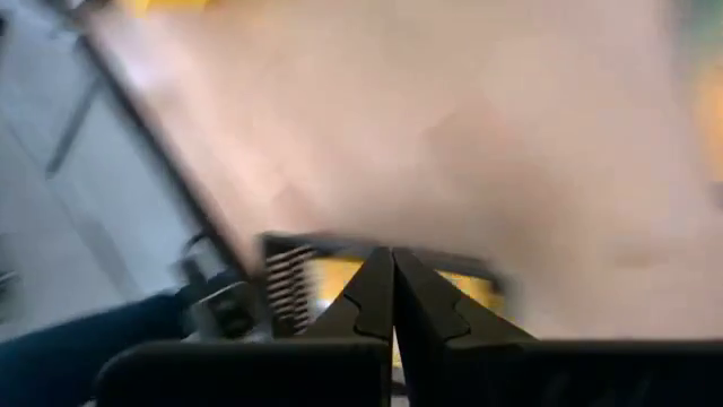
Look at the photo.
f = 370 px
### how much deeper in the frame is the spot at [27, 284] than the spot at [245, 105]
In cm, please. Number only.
197.3

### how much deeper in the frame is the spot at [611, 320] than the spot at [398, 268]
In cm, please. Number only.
11.8

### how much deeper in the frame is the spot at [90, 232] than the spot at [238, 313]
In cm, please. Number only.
152.5

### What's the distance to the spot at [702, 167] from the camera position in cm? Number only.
17.6

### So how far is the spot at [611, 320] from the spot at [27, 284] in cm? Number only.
305.0

